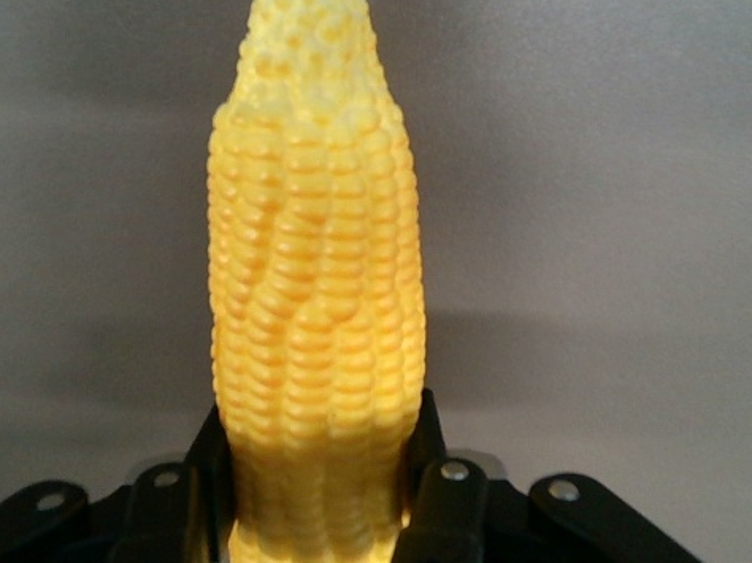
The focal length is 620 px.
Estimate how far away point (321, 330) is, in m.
0.113
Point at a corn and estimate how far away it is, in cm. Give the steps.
Position in the image: (316, 292)
Endpoints: (209, 247), (417, 239)
Size in pixels = sqrt((417 - 209)^2 + (247 - 239)^2) = 208 px
Actual size ≈ 4.0 cm
Distance = focal length * actual size / size in pixels = 620 * 4.0 / 208 = 11.9 cm
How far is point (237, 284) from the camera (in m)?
0.115
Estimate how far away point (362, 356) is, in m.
0.116
